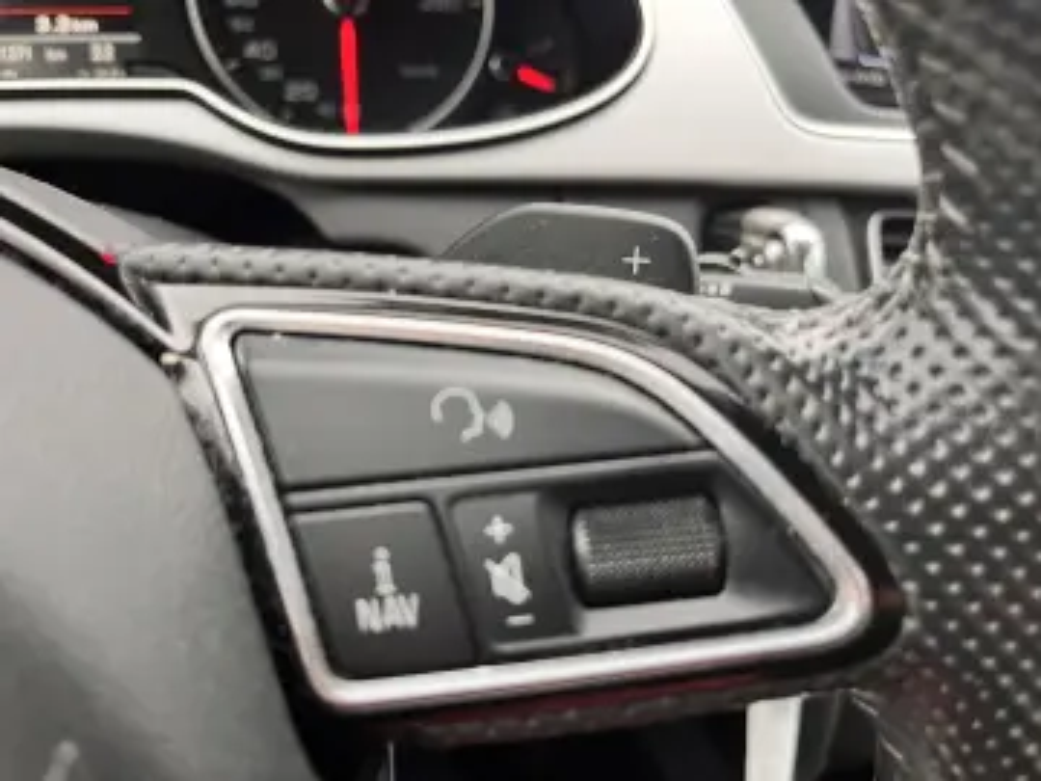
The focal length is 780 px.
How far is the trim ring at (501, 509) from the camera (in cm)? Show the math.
Edge pixels: (282, 608), (840, 539)
True span ≈ 6.2 cm
Span in pixels = √((840 − 282)² + (608 − 539)²) = 562 px
Distance = focal length × true span / span in pixels = 780 × 6.2 / 562 = 8.6 cm
